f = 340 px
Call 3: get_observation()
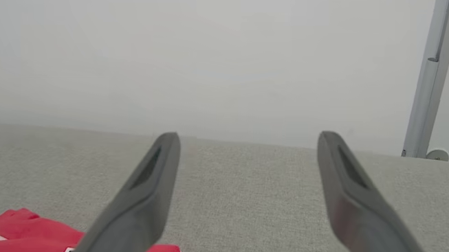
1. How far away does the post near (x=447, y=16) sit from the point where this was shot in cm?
Around 52.7 cm.
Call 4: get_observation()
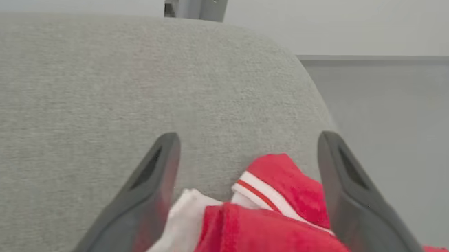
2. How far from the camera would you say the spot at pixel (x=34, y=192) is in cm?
Around 23.3 cm.
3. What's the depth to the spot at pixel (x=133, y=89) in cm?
It's about 30.4 cm away.
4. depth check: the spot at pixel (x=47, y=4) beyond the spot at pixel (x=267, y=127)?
Yes.
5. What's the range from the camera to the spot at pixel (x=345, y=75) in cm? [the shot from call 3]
Around 60.1 cm.
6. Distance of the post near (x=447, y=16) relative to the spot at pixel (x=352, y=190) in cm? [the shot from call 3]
Straight line: 59.2 cm.
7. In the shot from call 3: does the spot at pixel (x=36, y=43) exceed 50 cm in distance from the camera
Yes.
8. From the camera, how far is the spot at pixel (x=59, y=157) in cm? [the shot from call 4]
Its depth is about 25.1 cm.
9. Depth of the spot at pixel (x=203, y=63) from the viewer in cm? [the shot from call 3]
It's roughly 63.7 cm from the lens.
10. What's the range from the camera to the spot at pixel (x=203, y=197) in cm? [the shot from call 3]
About 39.9 cm from the camera.
